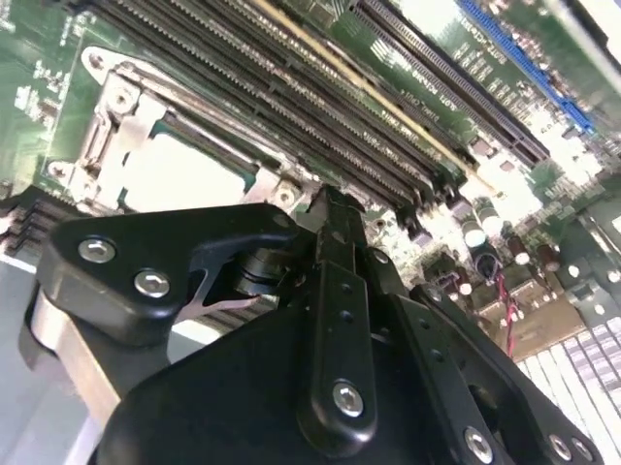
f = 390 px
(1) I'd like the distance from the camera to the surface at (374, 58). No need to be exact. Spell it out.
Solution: thirteen centimetres
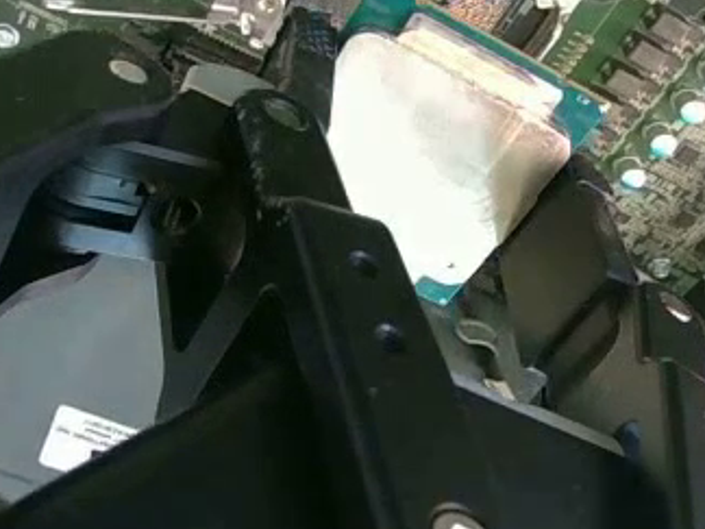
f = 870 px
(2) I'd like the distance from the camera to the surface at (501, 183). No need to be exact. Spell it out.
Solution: fifteen centimetres
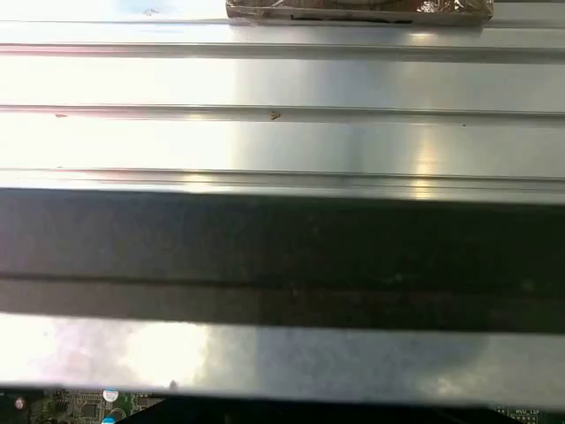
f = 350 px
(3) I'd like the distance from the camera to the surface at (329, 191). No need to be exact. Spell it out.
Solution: twenty-one centimetres
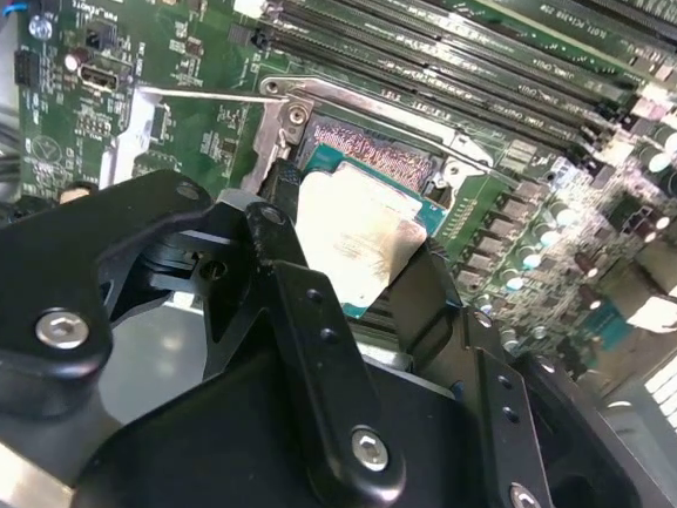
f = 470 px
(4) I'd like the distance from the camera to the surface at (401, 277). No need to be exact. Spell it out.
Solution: fifteen centimetres
